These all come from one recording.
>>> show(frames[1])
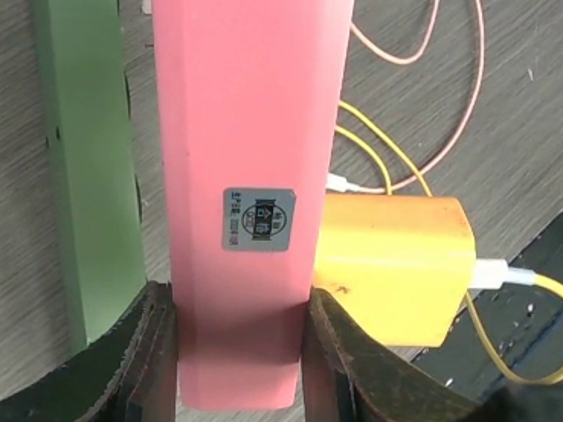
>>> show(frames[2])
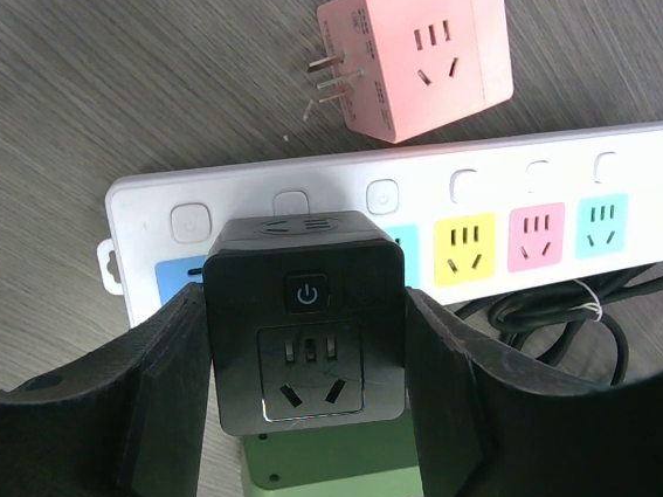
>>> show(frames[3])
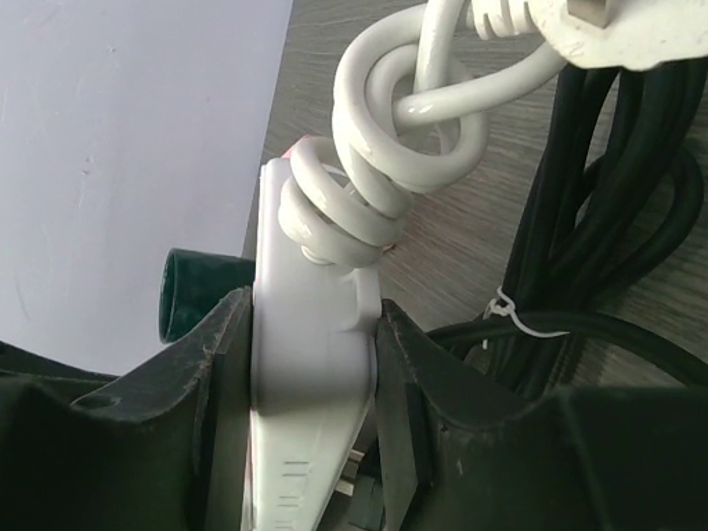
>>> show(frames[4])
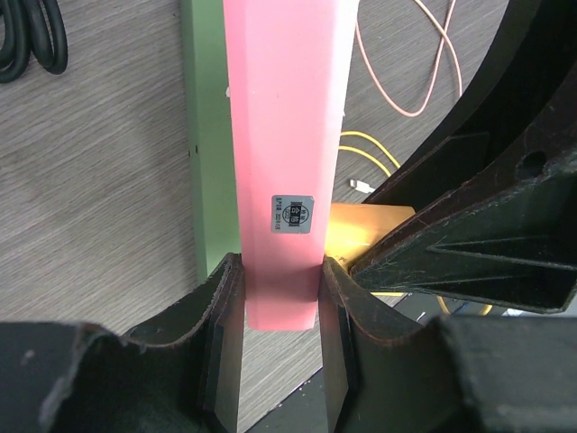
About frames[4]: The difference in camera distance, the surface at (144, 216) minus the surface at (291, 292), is 118 millimeters.
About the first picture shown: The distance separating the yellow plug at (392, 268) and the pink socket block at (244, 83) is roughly 72 millimeters.
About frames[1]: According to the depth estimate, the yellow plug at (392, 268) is 148 millimeters from the camera.
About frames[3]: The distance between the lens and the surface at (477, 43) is 257 millimeters.
